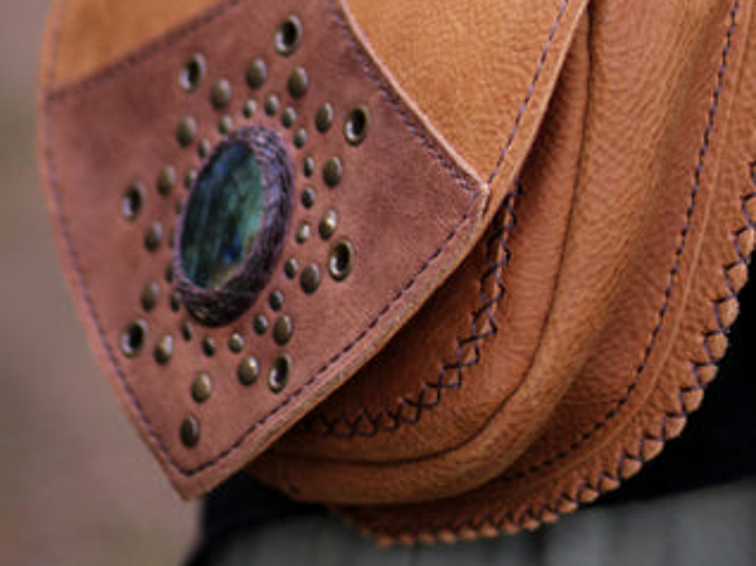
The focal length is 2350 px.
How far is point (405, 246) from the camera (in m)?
0.62
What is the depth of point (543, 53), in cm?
61.2
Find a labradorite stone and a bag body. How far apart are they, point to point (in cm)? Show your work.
Labradorite stone: pixel (222, 217), depth ≈ 68.0 cm
Bag body: pixel (421, 148), depth ≈ 63.0 cm
Difference across the image ≈ 6.4 cm
Depth difference = 68.0 − 63.0 = 5.0 cm
Distance = √(difference across the image² + depth difference²) = √(6.4² + 5.0²) = 8.1 cm
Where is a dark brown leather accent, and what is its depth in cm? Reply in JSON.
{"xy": [303, 293], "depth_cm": 65.1}
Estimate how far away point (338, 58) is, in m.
0.66
